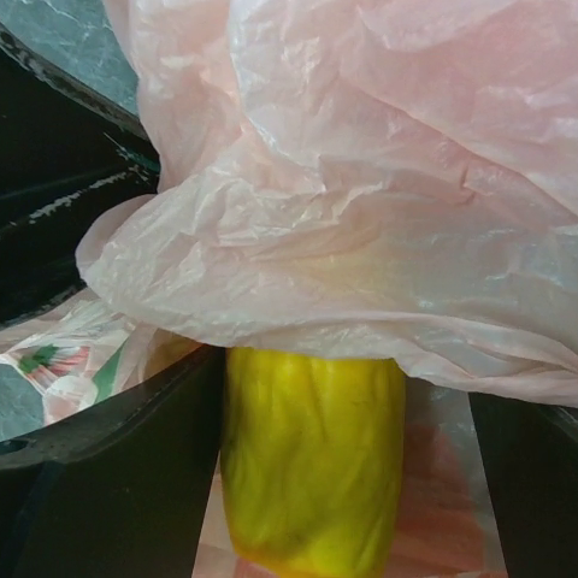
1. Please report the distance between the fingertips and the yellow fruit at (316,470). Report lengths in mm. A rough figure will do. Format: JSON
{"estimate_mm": 45}
